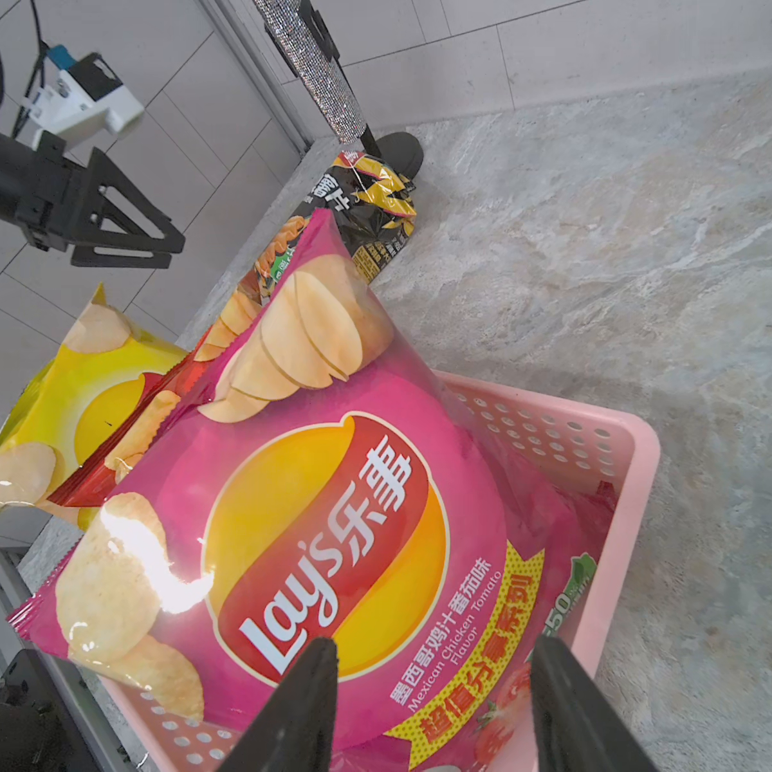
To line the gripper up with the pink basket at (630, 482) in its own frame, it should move 9 cm to the right and 3 cm down.
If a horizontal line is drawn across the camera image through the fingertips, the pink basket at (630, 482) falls above it.
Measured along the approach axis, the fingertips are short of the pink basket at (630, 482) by 10 cm.
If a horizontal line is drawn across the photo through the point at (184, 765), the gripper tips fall above it.
